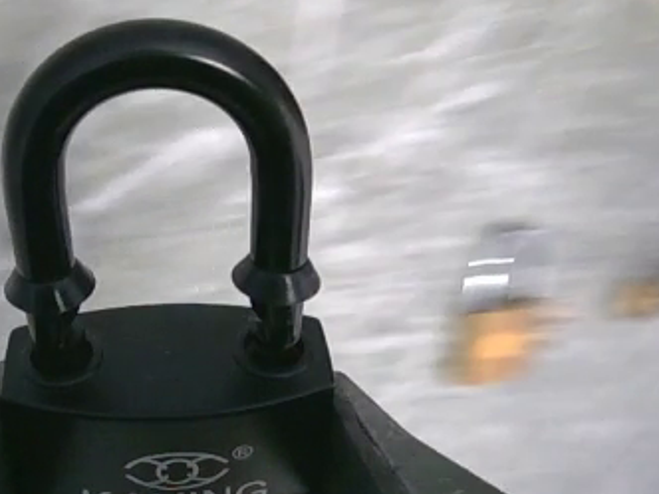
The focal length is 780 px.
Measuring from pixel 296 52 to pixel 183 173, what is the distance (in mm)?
76

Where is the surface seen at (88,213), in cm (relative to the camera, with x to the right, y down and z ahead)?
(-9.6, -1.4, 30.1)

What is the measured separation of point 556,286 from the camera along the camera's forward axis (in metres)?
0.569

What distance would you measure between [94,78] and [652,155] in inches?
22.58

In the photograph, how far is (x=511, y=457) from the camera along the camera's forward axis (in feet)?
1.962

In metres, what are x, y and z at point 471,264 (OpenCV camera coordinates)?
(0.084, 0.011, 0.490)

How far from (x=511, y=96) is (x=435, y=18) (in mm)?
84

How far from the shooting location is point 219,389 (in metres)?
0.120

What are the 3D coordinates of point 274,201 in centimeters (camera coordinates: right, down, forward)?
(-0.8, -0.7, 11.3)

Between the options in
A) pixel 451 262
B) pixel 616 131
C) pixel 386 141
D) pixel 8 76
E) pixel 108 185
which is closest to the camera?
pixel 8 76

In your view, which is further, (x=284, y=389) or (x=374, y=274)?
(x=374, y=274)

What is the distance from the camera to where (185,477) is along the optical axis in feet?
0.391

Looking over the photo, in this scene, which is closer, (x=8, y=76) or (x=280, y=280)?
(x=280, y=280)

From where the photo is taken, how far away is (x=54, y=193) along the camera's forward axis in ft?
0.341

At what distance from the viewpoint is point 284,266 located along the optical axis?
11.9cm

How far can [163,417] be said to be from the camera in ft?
0.372

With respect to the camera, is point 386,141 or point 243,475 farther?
point 386,141

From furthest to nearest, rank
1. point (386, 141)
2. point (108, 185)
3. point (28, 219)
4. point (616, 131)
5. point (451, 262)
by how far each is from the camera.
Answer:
point (616, 131) → point (451, 262) → point (386, 141) → point (108, 185) → point (28, 219)

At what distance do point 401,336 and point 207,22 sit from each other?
0.225 m

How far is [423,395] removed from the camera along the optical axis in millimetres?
497

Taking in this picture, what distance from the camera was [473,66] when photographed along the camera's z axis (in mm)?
440

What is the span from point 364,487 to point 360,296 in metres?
0.328

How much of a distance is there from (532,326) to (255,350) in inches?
18.14
